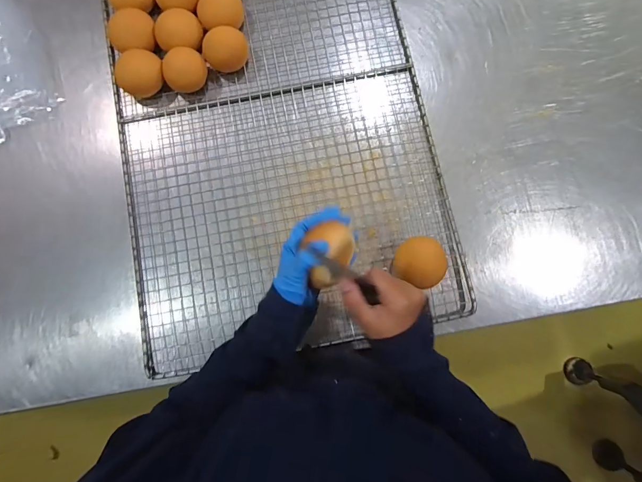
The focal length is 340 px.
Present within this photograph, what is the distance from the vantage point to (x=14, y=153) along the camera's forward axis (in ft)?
1.958

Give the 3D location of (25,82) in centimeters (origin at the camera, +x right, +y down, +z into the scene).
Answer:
(-54.2, -29.1, 61.2)

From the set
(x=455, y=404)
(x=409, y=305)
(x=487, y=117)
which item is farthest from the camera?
(x=487, y=117)

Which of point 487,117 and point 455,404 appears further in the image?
point 487,117

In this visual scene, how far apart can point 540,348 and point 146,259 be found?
55.19 inches

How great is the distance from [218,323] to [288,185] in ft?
0.842

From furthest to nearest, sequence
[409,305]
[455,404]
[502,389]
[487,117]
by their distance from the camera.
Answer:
[502,389] → [487,117] → [455,404] → [409,305]

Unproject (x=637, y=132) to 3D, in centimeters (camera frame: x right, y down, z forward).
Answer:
(55.0, -19.0, 59.4)

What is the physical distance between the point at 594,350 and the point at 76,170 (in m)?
1.811

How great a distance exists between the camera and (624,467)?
1.227 metres

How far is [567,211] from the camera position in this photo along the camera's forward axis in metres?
0.589

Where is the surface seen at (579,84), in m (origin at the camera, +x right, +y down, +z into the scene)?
(0.465, -0.284, 0.611)

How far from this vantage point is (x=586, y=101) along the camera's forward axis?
0.608 meters

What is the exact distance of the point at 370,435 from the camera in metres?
0.385

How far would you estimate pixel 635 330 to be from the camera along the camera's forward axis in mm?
1402

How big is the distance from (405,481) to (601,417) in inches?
53.13

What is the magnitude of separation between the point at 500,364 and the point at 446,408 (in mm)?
1132

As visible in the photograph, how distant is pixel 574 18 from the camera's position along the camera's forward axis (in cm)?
62.2

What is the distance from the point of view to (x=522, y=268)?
58.2 centimetres

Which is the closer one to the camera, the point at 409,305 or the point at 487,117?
the point at 409,305

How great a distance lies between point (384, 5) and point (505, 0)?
0.756 ft

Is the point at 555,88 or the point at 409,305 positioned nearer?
the point at 409,305

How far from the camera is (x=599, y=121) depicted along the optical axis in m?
0.603
